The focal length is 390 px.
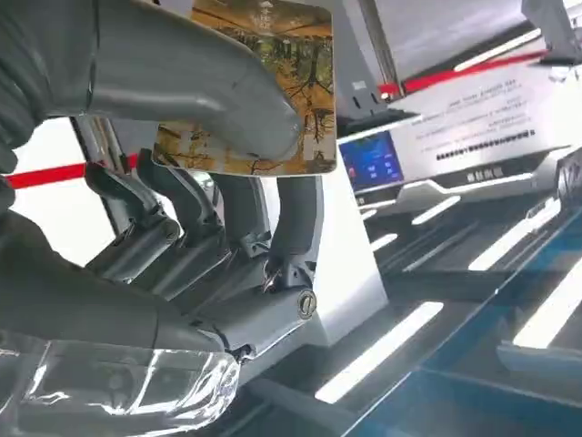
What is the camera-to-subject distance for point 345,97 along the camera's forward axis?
1439 millimetres

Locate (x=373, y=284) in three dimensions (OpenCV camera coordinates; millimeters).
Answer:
(884, 712, 4257)

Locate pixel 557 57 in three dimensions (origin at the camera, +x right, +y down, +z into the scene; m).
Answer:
(1.926, -1.160, 2.861)

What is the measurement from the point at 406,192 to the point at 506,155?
1857 millimetres

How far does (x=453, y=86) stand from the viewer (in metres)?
7.07

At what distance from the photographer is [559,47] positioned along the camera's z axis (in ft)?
9.31

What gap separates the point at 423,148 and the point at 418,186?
0.73 meters

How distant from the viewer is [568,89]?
622.2 centimetres

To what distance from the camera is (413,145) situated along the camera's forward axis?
304.81 inches

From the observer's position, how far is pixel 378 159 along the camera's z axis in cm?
785.8

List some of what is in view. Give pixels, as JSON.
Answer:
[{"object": "card", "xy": [279, 55]}]

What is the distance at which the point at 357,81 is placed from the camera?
1481mm

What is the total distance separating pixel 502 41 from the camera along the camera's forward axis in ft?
21.27
